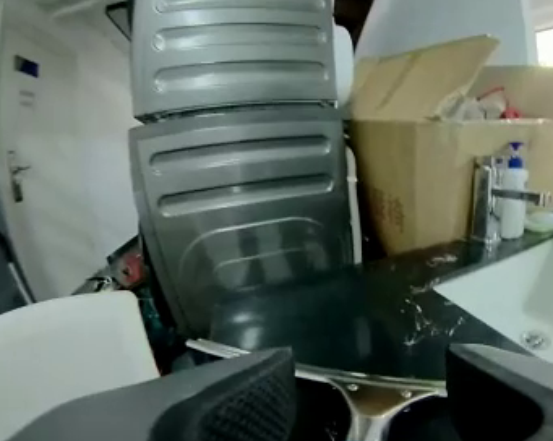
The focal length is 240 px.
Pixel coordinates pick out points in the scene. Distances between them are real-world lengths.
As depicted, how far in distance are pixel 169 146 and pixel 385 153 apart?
19.78 inches

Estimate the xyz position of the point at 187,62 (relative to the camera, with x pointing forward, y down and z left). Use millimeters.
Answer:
(523, -343, 218)

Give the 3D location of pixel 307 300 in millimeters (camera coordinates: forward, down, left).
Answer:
(325, 109, -38)

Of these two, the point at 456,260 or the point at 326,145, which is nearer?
the point at 456,260

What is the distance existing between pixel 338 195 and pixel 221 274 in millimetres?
365

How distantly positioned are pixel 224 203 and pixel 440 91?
537 millimetres

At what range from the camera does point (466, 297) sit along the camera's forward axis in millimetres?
300

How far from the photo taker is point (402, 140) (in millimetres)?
468

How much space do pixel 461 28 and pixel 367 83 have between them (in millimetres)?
839

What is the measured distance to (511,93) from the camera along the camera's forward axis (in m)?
0.595

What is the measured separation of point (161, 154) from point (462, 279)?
2.145 feet

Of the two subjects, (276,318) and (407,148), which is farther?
(407,148)

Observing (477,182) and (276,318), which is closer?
(276,318)

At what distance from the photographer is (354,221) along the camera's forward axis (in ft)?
2.174

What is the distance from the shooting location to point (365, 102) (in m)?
0.646

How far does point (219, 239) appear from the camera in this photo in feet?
2.056

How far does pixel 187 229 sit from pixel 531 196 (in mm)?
710

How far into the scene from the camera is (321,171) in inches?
24.27

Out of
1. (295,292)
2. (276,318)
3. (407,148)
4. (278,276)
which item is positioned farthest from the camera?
(278,276)

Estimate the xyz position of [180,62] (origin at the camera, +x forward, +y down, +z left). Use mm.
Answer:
(521, -343, 233)

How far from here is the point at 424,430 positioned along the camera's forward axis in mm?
115

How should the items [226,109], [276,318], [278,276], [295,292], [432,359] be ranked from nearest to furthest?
[432,359] < [276,318] < [295,292] < [226,109] < [278,276]

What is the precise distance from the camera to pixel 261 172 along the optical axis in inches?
23.65
